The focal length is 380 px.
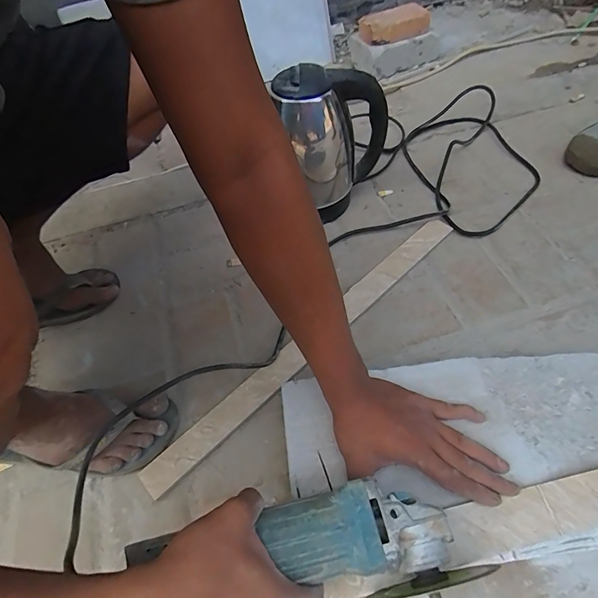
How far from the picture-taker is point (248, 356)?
0.565 metres

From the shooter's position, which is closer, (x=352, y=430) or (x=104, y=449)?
(x=352, y=430)

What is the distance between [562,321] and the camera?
0.555 metres

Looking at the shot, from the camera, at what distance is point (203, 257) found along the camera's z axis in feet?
2.258

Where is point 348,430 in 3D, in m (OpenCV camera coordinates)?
(0.048, 0.129, 0.377)

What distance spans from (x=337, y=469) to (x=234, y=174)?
0.986 ft

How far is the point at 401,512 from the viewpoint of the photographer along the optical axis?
300 mm

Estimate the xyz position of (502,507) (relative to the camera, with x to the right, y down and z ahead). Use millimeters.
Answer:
(189, 193, 356)

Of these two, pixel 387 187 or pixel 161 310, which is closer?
pixel 161 310

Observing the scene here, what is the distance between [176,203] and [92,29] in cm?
33.8

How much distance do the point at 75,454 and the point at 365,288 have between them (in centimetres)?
45.2

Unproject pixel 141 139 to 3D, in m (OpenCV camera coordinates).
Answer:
(-0.242, -0.245, 0.591)

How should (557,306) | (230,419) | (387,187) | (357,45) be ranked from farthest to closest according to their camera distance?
(357,45), (387,187), (557,306), (230,419)

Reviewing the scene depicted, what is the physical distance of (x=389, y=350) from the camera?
1.805ft

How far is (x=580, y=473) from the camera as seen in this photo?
0.369 metres

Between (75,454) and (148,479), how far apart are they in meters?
0.093

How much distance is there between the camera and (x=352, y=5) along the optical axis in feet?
3.892

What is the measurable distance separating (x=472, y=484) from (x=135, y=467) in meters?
0.385

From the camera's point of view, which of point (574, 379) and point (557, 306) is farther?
point (557, 306)

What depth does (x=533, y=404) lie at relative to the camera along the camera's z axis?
426 millimetres

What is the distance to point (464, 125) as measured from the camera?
2.816ft

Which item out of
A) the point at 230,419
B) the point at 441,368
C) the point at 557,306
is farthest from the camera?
the point at 557,306

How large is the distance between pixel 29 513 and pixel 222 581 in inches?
14.56
